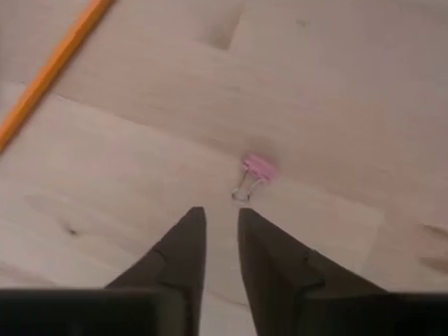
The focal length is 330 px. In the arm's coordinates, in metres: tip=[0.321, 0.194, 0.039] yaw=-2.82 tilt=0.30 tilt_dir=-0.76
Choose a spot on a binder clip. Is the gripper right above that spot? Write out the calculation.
Binder clip: pixel (253, 173)
Where the gripper would land: (230, 191)
Offset right in the picture ~ 0.011 m
Offset up in the picture ~ 0.009 m
Picture right, in the arm's axes = (cos(yaw), sin(yaw)) = (cos(-2.82), sin(-2.82)) = (-0.949, -0.316)
Picture up, in the arm's axes = (-sin(yaw), cos(yaw)) = (0.316, -0.949)
Move = offset right * picture right + offset up * picture up = 0.011 * (-0.949, -0.316) + 0.009 * (0.316, -0.949) = (-0.008, -0.012) m
Goal = tip + move = (0.321, 0.194) + (-0.008, -0.012) = (0.313, 0.182) m
Length of the move = sqrt((-0.008)**2 + (-0.012)**2) = 0.014 m
Lined up (within 0.02 m)? 0.014 < 0.02, so yes
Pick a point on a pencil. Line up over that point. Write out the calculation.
Pencil: pixel (52, 67)
Where the gripper would land: (230, 191)
Offset right in the picture ~ -0.089 m
Offset up in the picture ~ 0.061 m
Picture right, in the arm's axes = (cos(yaw), sin(yaw)) = (cos(-2.82), sin(-2.82)) = (-0.949, -0.316)
Picture up, in the arm's axes = (-sin(yaw), cos(yaw)) = (0.316, -0.949)
Move = offset right * picture right + offset up * picture up = -0.089 * (-0.949, -0.316) + 0.061 * (0.316, -0.949) = (0.104, -0.030) m
Goal = tip + move = (0.321, 0.194) + (0.104, -0.030) = (0.425, 0.164) m
Length of the move = sqrt(0.104**2 + (-0.030)**2) = 0.108 m
Already lined up (within 0.02 m)? 0.108 >= 0.02, so no
